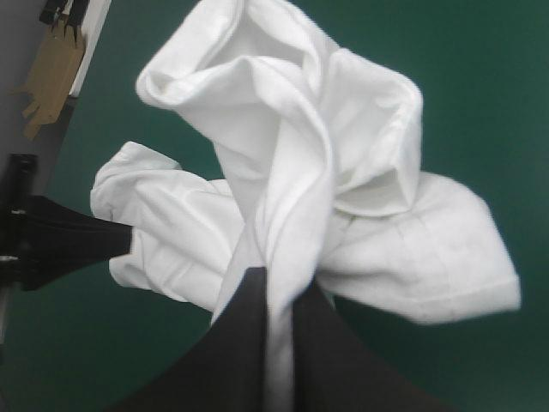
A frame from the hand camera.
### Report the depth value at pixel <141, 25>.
Around 70.7 cm.

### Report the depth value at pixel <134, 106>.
Around 64.5 cm.

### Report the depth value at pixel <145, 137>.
Around 59.4 cm.

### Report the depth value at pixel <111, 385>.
Around 49.2 cm.

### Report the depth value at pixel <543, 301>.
Around 23.4 cm.

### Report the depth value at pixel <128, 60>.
Around 70.5 cm.

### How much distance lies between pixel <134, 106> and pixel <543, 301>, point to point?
Around 57.6 cm.

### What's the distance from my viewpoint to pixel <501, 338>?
Around 24.2 cm.

